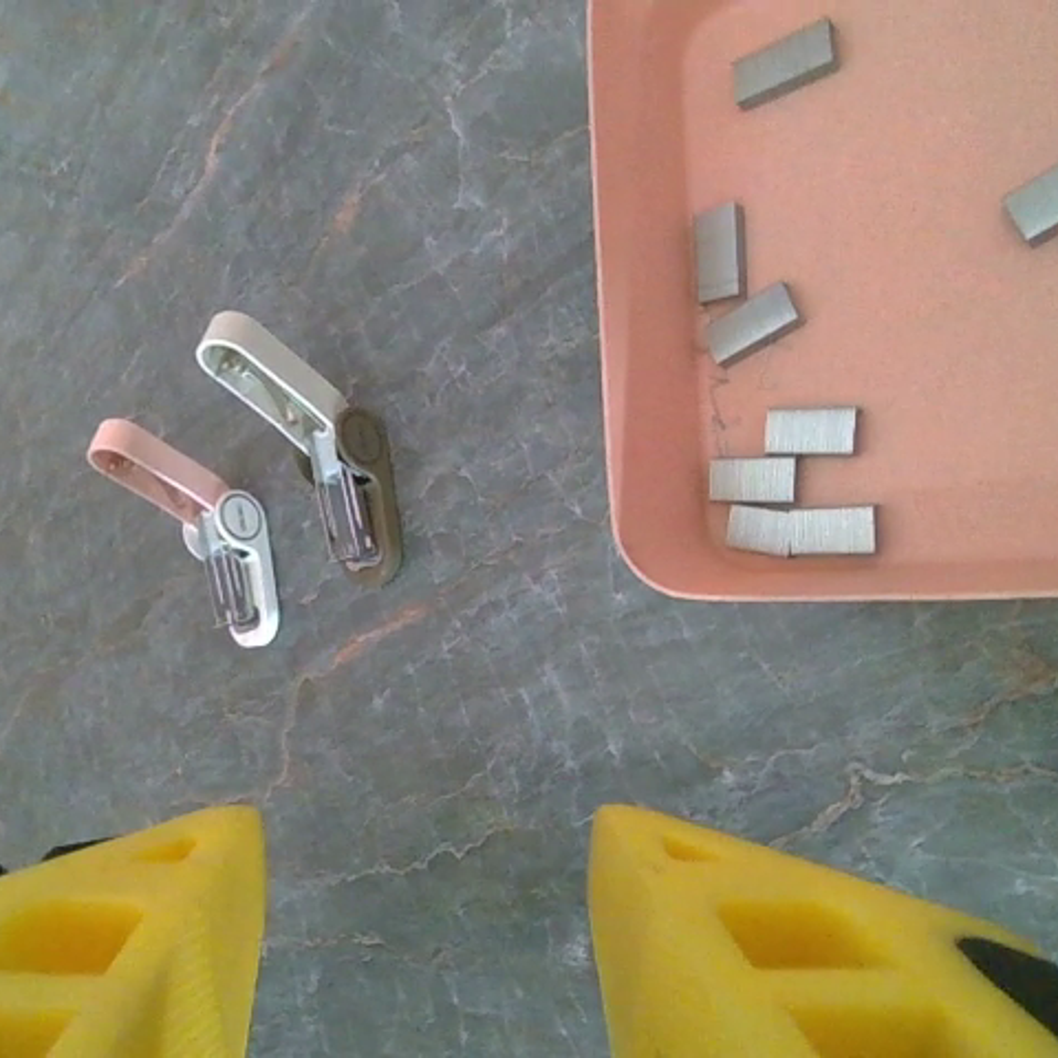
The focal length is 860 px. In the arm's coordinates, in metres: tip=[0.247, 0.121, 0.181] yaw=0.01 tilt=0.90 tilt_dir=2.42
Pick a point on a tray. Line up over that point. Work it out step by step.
Tray: at (973, 342)
Going straight down, the gripper lands at: (880, 709)
Offset right in the image ~ 0.025 m
Offset up in the image ~ 0.089 m
Image right, in the arm's axes = (cos(yaw), sin(yaw)) = (cos(0.01), sin(0.01)) = (1.000, 0.010)
Image up, in the arm's axes = (-sin(yaw), cos(yaw)) = (-0.010, 1.000)
Move = offset right * image right + offset up * image up = 0.025 * (1.000, 0.010) + 0.089 * (-0.010, 1.000) = (0.024, 0.089) m
New position = tip + move = (0.247, 0.121) + (0.024, 0.089) = (0.271, 0.210) m
Distance to move = sqrt(0.024**2 + 0.089**2) = 0.092 m
Lined up before the move (within 0.02 m)? 0.092 >= 0.02, so no
